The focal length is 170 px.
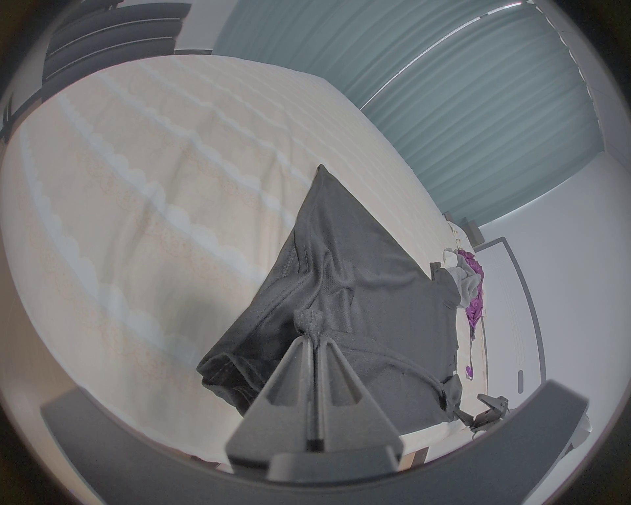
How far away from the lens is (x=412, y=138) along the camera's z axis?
1159mm

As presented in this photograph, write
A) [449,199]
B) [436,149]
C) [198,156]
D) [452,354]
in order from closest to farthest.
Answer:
[198,156], [452,354], [436,149], [449,199]

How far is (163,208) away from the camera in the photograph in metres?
0.106

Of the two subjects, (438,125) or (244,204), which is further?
(438,125)

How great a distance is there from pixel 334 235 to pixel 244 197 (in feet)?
0.370

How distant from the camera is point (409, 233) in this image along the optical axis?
1.379ft

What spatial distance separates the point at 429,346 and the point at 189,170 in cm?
45.9

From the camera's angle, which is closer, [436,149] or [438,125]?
[438,125]

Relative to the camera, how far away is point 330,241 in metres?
0.203

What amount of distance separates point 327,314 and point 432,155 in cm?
171.5

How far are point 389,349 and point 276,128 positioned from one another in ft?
1.216

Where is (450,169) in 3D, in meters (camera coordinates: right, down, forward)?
(1.239, -0.760, 1.202)

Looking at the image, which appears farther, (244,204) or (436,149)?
(436,149)

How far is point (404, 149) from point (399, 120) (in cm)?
25.5

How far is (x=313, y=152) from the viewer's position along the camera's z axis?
0.910 ft

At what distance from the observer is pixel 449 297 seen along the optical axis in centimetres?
41.9

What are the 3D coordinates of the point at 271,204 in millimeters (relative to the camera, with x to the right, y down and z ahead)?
(-46, -52, 178)

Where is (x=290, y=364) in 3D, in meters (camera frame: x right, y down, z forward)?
(-0.010, 0.048, 0.065)

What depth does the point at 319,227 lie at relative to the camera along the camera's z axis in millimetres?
202

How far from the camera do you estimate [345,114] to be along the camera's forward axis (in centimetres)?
58.9

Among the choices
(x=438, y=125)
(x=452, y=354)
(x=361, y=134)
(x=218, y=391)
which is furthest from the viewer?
(x=438, y=125)

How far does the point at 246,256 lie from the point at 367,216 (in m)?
0.217

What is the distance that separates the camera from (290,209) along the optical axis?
0.628 feet
